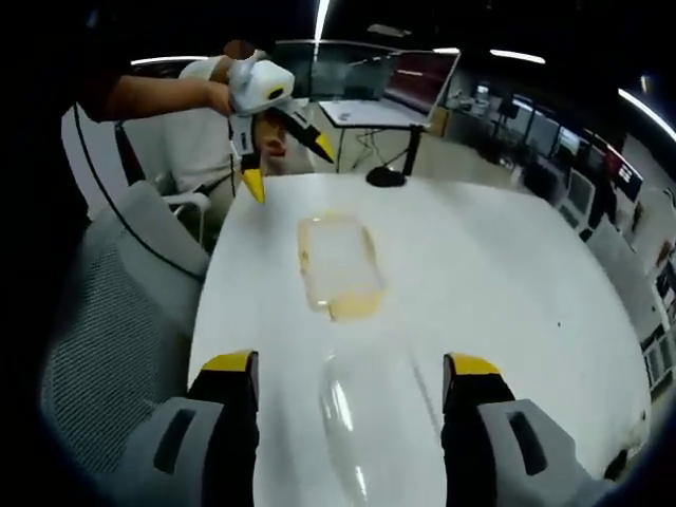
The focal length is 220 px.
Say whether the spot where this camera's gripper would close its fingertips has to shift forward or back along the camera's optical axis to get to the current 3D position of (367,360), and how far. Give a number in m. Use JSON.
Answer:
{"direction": "forward", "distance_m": 0.101}

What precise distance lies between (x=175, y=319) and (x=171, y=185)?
0.734 metres

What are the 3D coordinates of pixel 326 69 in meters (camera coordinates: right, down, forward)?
(-0.400, -3.814, 3.355)

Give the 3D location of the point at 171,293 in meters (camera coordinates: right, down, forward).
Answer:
(-0.233, 0.049, 0.228)

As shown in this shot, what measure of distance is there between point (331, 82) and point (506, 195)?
459.6cm

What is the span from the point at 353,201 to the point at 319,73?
468.4 cm

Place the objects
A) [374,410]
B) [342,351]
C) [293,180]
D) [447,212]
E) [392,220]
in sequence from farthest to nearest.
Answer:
[293,180] → [447,212] → [392,220] → [342,351] → [374,410]

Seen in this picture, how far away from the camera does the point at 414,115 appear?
20.35 inches

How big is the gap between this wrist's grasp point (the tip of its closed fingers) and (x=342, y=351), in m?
0.119

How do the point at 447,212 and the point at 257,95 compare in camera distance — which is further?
the point at 447,212

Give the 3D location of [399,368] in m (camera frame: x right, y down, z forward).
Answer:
(0.059, 0.125, 0.223)

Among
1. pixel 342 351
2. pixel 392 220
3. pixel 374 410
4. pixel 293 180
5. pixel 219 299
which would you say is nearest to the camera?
pixel 374 410

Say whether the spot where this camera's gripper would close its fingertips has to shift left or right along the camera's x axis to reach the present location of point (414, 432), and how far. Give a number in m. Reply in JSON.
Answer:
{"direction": "right", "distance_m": 0.059}

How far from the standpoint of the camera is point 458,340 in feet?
0.818

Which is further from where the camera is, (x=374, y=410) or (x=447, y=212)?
(x=447, y=212)

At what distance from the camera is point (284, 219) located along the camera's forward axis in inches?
15.33

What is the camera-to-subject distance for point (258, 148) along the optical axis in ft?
0.848

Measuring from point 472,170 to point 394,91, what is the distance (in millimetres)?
2970

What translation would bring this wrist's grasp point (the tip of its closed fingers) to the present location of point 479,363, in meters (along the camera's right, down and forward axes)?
(0.050, -0.006, -0.046)

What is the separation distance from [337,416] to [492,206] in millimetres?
625

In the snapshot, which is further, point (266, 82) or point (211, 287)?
point (211, 287)

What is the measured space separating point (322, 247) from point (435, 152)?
3566mm

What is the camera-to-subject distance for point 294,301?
0.275 metres

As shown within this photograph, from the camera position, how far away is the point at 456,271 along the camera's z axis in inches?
13.17

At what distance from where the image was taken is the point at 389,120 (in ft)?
1.617

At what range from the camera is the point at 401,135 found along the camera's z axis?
298.2 cm

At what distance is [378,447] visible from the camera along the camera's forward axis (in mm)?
159
